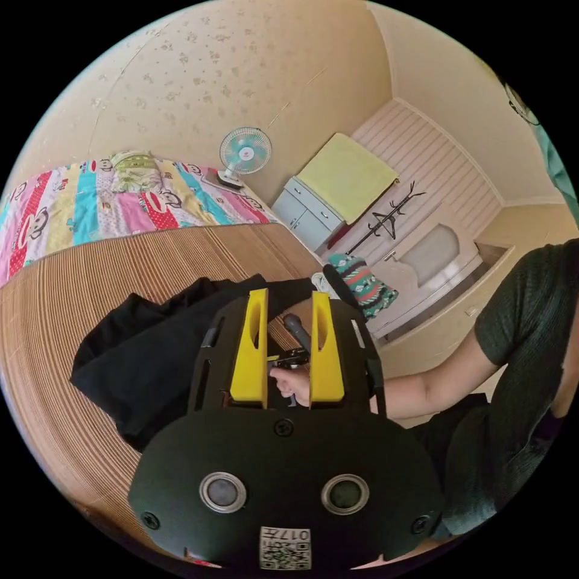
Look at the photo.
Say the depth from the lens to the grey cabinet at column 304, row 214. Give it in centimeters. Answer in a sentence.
Looking through the camera, the grey cabinet at column 304, row 214 is about 212 cm away.

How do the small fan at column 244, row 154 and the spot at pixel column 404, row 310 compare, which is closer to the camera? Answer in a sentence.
Checking the small fan at column 244, row 154 against the spot at pixel column 404, row 310, the one with less depth is the small fan at column 244, row 154.

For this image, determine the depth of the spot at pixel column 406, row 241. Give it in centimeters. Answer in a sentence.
The camera is separated from the spot at pixel column 406, row 241 by 209 cm.

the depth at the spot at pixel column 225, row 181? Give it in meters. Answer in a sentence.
Relative to the camera, the spot at pixel column 225, row 181 sits at a depth of 1.13 m.

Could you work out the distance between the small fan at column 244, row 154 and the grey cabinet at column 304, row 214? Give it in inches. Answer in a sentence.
The direct distance between the small fan at column 244, row 154 and the grey cabinet at column 304, row 214 works out to 49 in.

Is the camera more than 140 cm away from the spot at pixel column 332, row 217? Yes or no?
yes

